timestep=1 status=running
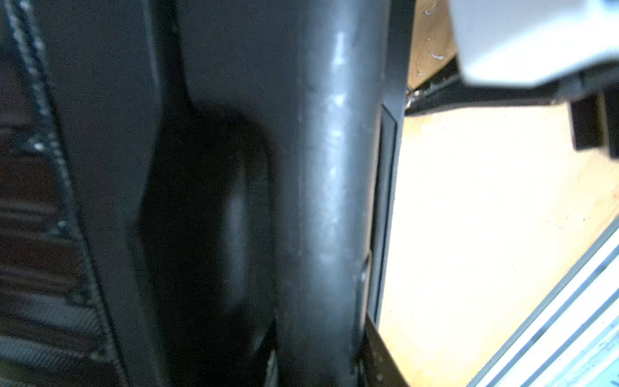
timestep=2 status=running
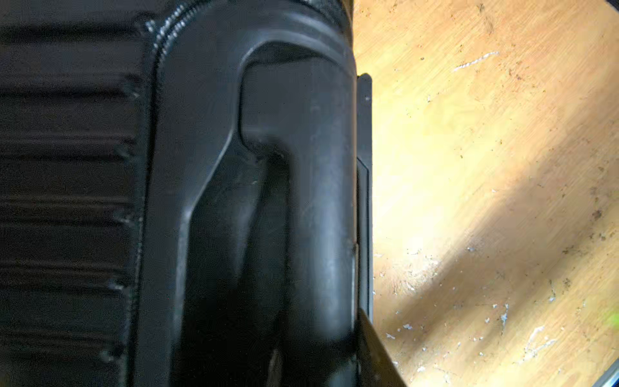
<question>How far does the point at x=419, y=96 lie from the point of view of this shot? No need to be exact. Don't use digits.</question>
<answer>eleven inches</answer>
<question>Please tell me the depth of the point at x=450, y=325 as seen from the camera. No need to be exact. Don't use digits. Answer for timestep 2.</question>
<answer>ten inches</answer>
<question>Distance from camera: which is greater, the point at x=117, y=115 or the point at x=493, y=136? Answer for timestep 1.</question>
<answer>the point at x=493, y=136</answer>
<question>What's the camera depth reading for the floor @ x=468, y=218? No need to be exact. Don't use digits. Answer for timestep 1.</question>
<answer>nine inches</answer>
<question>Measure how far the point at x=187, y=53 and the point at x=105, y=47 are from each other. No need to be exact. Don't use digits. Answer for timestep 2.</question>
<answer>one inch</answer>
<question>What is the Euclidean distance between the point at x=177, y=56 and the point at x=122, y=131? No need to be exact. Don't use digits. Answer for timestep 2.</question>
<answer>one inch</answer>
